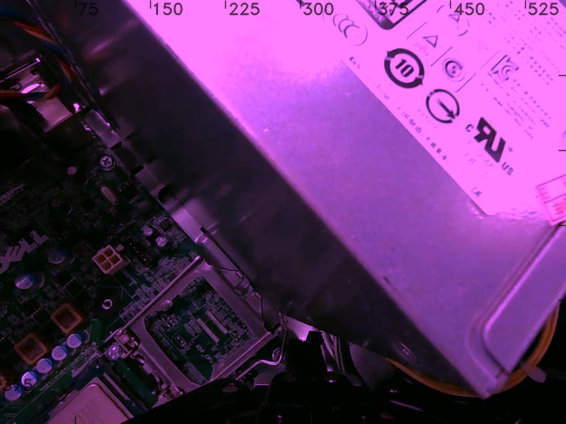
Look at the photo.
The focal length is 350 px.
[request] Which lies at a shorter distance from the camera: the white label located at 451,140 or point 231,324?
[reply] the white label located at 451,140
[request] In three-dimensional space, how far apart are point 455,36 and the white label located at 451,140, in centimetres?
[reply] 1.9 cm
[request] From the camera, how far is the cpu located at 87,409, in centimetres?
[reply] 15.1 cm
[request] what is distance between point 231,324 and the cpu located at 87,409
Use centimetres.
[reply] 7.1 cm
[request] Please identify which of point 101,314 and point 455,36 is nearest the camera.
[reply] point 455,36
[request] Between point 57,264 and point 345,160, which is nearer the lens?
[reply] point 345,160
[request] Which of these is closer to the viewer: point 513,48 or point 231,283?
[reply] point 513,48
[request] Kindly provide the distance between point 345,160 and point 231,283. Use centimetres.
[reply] 14.3 cm
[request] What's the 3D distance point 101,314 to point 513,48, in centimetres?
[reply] 18.1 cm
